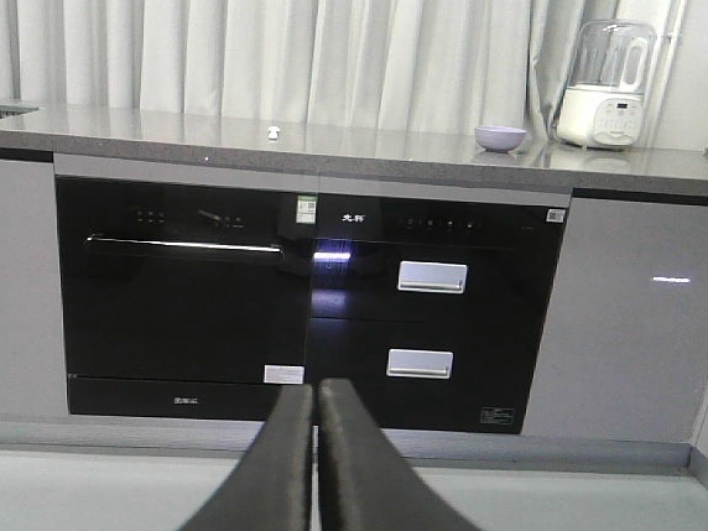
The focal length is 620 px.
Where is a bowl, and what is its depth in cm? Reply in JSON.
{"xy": [496, 139], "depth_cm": 157.1}
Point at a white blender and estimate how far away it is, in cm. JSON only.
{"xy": [602, 112], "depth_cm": 177.1}
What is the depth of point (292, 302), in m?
1.498
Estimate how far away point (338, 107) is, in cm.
197.0
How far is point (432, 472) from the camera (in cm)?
163.7
